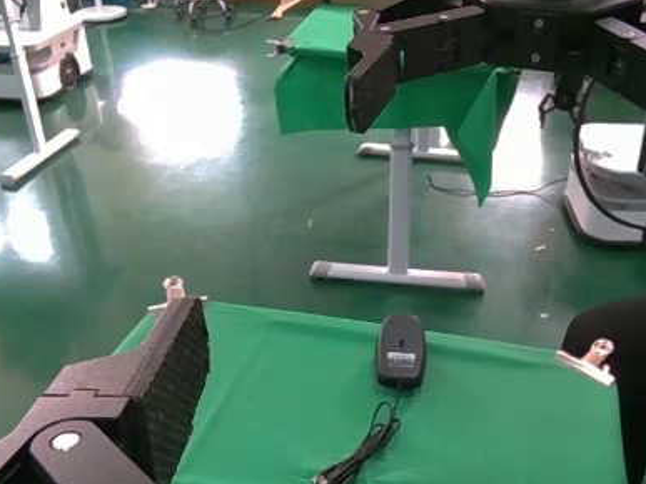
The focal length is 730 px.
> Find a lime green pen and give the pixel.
Not in the image.
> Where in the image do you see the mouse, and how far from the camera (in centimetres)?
[403, 352], 83cm
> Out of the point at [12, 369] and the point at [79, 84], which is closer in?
The point at [12, 369].
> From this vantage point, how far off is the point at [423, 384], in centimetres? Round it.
82cm.
